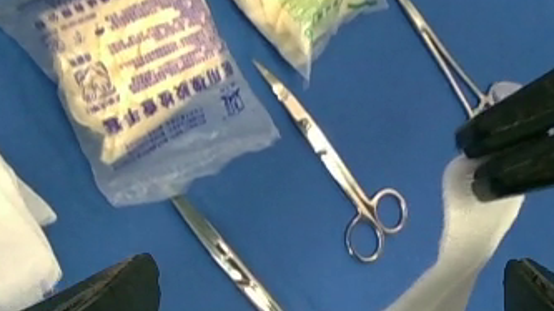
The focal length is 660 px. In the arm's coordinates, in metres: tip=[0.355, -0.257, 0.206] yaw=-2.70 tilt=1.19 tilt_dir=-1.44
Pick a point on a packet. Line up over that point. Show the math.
Packet: pixel (163, 108)
Spot straight below the gripper: (332, 270)
Gap right in the image ≈ 0.014 m, after correcting for the viewing angle (in raw pixels, the point is left of the landing spot)
Gap up in the image ≈ 0.085 m
Image right, in the arm's axes = (cos(yaw), sin(yaw)) = (cos(-2.70), sin(-2.70)) = (-0.904, -0.427)
Image up, in the arm's axes = (-sin(yaw), cos(yaw)) = (0.427, -0.904)
Move = gap right · image right + gap up · image up = 0.014 · (-0.904, -0.427) + 0.085 · (0.427, -0.904) = (0.024, -0.083) m
New position = tip + move = (0.355, -0.257) + (0.024, -0.083) = (0.379, -0.340) m
Length of the move = √(0.024² + (-0.083)²) = 0.086 m
Already lined up (within 0.02 m)? 0.086 ≥ 0.02, so no
